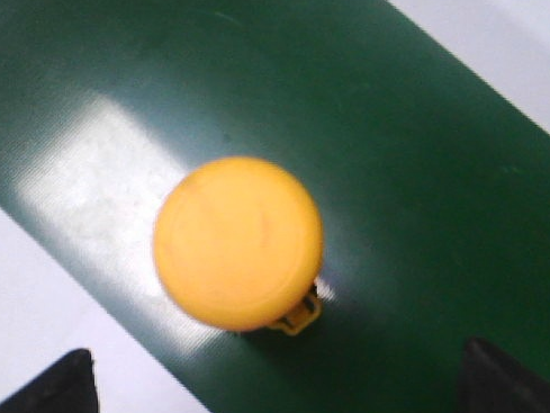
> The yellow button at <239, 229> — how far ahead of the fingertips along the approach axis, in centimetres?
0.5 centimetres
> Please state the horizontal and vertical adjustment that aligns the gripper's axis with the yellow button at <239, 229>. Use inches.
left by 0.4 inches, then up by 1.3 inches
